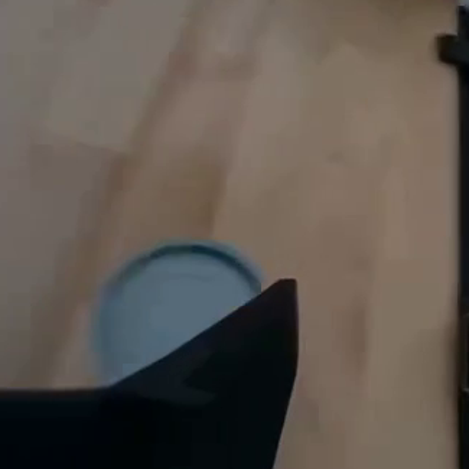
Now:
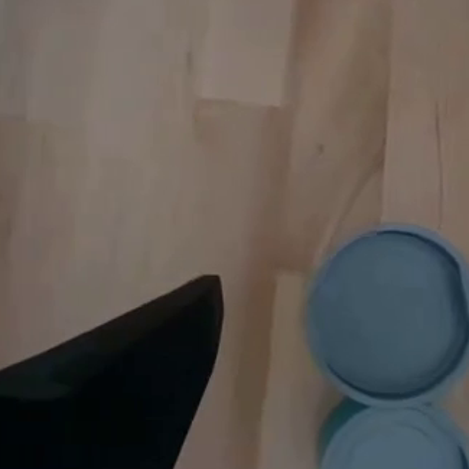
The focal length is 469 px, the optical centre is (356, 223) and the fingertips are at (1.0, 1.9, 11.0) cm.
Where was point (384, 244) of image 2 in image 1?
[190, 260]
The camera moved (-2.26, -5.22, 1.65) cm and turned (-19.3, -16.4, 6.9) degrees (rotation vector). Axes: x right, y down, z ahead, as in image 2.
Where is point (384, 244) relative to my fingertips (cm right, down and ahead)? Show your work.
Same point in image 1: (190, 260)
Lens distortion: small
With the camera's turn undone = (190, 260) rotated by (19.3, 16.4, -6.9) degrees = (325, 112)
Shift in y = 112 - 244 = -132 px
Pixels from centre = 112 - 223 = -111 px
Depth = (focal length * move down - pixels from centre * move ahead) / shift = (469 * (-5.22) - (-111) * 1.65) / (-132) = (-2448.18 - (-183.15)) / (-132) = -2265.03 / (-132) = 17.2 cm
Right of the camera = (x - centre x) * depth / focal length = (384 - 356) * 17.2 / 469 = 1.0 cm
Down from the camera = (y - centre y) * depth / focal length = (244 - 223) * 17.2 / 469 = 0.8 cm
From the fingertips = (right, down, depth) - fingertips = (1.0, 0.8, 17.2) - (1.0, 1.9, 11.0) = (0.0, -1.1, 6.2) cm
Between the fingers? no
